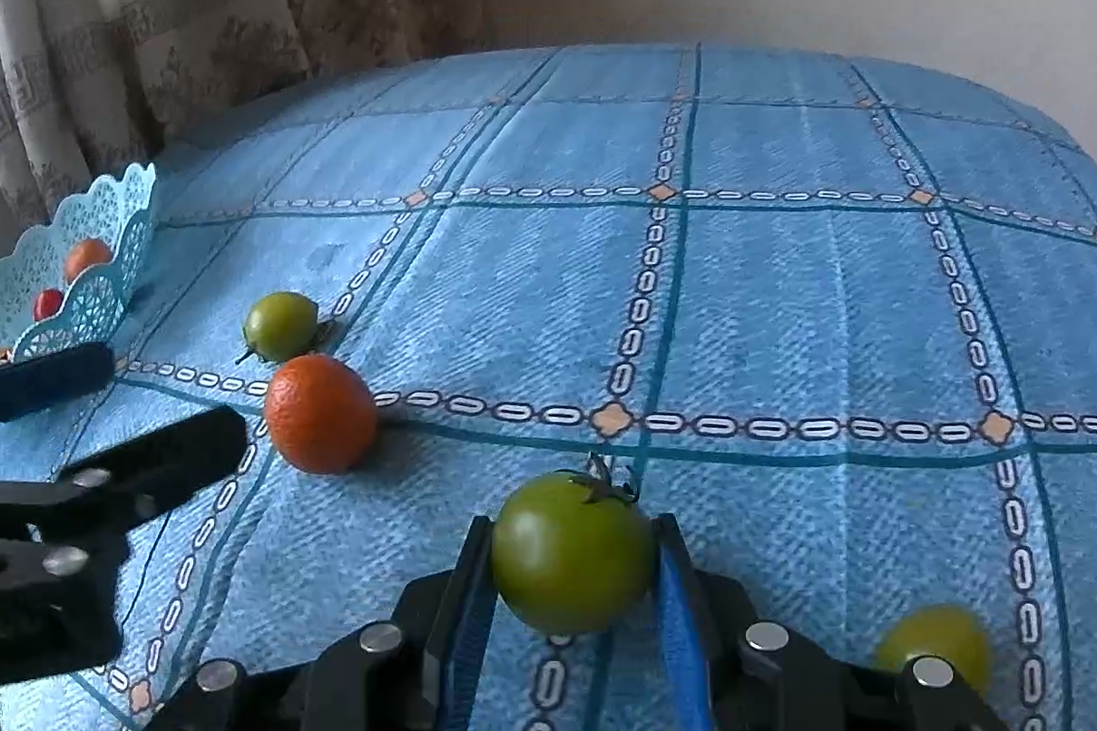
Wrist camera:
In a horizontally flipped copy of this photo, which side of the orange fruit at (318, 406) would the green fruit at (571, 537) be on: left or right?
left
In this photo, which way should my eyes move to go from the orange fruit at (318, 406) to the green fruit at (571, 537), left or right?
right
